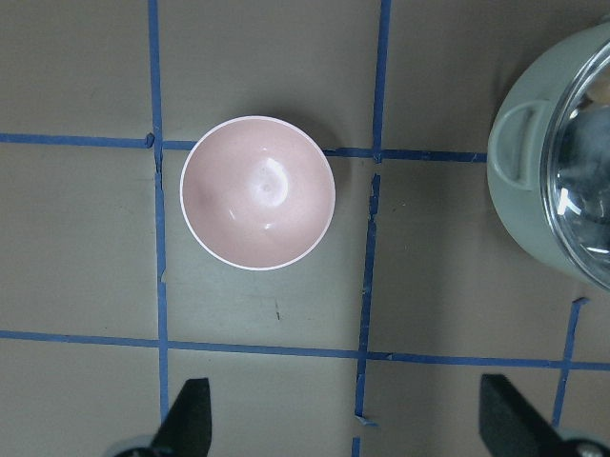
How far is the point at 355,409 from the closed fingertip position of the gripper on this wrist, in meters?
0.417

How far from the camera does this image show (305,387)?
537mm

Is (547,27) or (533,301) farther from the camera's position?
(533,301)

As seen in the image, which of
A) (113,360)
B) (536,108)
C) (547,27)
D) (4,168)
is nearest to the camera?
(536,108)

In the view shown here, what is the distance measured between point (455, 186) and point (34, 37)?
0.477m

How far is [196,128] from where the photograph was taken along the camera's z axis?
1.571ft

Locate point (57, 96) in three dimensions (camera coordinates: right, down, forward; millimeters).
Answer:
(-273, -143, 478)

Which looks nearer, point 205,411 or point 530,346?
point 205,411

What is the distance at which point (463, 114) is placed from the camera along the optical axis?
0.465m

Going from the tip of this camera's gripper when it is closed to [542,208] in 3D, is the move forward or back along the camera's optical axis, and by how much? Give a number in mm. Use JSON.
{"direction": "forward", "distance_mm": 197}

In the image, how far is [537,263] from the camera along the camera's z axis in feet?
1.623

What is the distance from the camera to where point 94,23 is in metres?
0.461

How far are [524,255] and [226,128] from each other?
0.352m

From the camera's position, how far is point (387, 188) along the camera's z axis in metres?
0.484

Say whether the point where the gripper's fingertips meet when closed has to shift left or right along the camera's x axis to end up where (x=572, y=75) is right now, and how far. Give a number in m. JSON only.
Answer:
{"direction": "right", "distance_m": 0.195}

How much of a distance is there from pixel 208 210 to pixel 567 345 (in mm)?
438

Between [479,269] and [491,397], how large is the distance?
0.387 m

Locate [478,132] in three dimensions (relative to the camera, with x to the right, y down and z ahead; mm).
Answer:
(180, -101, 468)

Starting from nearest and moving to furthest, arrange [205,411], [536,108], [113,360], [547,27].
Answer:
[205,411], [536,108], [547,27], [113,360]

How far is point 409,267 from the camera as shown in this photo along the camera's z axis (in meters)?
0.501

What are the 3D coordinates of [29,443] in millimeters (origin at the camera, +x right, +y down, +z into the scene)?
(-364, 281, 569)

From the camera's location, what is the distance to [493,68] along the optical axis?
1.492 ft

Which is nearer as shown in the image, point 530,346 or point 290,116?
point 290,116

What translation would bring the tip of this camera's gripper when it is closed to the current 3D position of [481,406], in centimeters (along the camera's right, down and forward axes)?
(4.5, 0.0, -1.6)

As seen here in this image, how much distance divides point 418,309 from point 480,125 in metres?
0.216

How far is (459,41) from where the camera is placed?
17.75 inches

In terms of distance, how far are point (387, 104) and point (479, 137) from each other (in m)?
0.105
